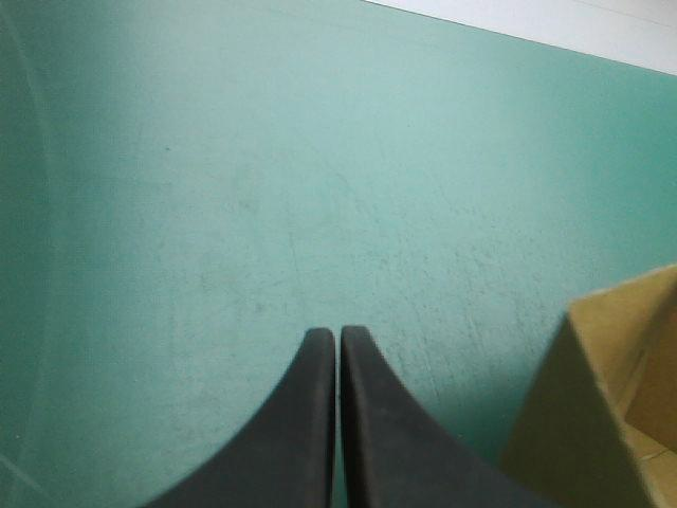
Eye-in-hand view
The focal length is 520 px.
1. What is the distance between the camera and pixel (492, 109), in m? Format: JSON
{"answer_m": 0.599}
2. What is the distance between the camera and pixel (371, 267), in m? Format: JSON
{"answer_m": 0.419}
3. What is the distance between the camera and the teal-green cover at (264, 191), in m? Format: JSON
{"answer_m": 0.423}
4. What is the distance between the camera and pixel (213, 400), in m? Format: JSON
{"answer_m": 0.322}
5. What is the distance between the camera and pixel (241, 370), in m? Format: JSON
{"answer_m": 0.337}
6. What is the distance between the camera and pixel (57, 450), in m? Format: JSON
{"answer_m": 0.281}
